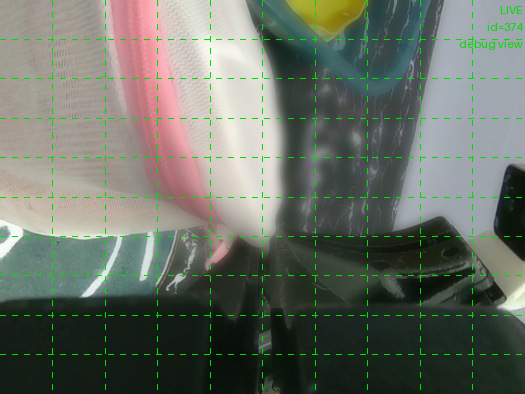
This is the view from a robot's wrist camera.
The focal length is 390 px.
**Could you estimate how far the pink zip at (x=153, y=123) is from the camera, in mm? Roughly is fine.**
99

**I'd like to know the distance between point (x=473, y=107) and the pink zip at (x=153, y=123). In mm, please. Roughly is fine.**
651

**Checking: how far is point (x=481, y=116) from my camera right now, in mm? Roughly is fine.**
608

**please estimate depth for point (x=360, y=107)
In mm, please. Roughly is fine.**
508

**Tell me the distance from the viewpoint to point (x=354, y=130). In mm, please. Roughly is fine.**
512

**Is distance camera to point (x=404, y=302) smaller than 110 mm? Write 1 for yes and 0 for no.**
0

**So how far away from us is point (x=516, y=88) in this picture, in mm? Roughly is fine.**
572

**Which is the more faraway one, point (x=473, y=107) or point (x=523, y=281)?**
point (x=473, y=107)

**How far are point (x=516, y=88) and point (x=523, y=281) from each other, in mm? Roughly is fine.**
526

